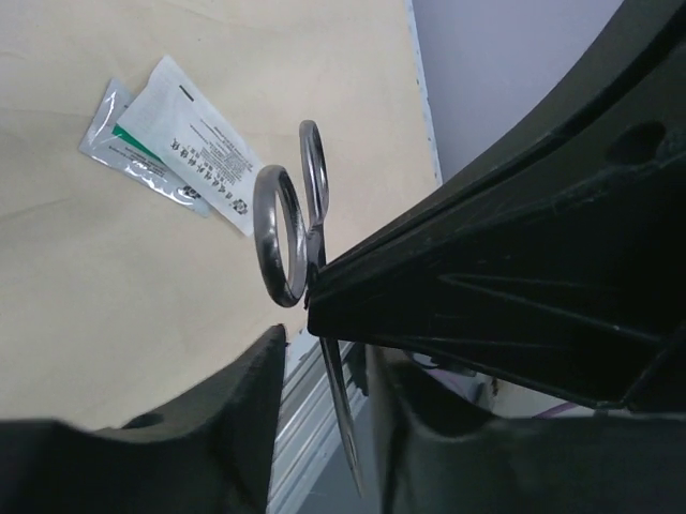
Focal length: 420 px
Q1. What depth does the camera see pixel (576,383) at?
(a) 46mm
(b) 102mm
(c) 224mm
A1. b

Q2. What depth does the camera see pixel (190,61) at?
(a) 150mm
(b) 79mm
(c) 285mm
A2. c

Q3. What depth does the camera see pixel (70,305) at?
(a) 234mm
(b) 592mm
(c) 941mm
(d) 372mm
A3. a

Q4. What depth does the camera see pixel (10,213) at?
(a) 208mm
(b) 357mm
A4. a

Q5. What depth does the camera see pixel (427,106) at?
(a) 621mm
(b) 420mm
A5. a

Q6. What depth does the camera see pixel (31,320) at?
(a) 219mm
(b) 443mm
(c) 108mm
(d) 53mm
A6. a

